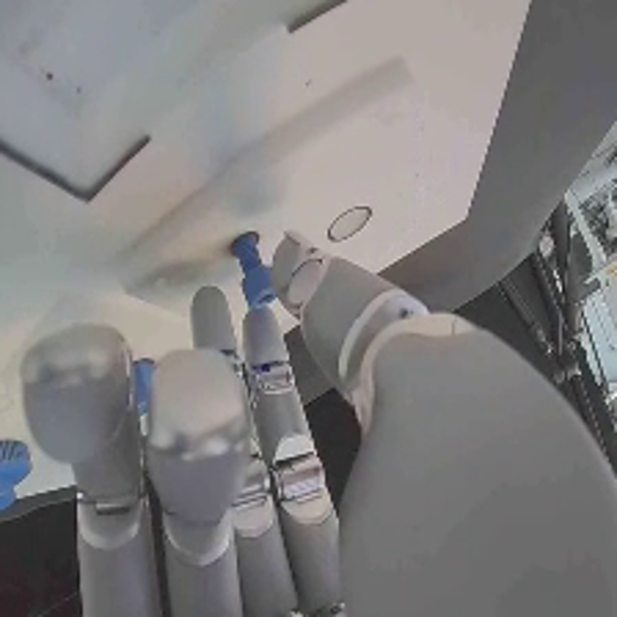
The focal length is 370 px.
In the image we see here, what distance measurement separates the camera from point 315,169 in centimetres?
13.3

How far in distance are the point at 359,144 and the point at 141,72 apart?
0.091 m

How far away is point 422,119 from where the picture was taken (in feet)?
0.458

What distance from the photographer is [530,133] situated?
0.190 meters

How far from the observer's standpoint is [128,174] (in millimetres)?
94

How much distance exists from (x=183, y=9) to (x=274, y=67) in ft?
0.126

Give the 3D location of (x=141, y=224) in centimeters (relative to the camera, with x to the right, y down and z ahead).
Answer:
(-5.2, -2.2, 11.2)

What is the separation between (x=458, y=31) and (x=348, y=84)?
0.041 m

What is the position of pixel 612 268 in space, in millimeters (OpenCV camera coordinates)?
(2532, -385, 2477)

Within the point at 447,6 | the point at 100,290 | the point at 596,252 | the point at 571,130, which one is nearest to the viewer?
the point at 447,6

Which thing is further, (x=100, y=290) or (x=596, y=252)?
(x=596, y=252)

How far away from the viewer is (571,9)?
0.110 meters

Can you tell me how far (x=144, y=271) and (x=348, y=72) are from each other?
86mm

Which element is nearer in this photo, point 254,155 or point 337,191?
point 254,155

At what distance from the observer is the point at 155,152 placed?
93mm

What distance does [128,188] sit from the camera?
98 mm

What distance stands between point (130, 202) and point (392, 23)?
8.3cm

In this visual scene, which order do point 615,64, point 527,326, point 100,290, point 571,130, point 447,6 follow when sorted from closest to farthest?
1. point 447,6
2. point 100,290
3. point 615,64
4. point 571,130
5. point 527,326

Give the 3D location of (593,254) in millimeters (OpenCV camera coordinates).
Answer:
(2395, -472, 2586)

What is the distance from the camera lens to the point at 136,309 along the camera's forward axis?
0.145 meters

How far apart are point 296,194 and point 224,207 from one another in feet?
0.091

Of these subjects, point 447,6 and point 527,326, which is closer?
point 447,6

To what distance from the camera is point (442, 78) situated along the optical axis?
0.405 ft
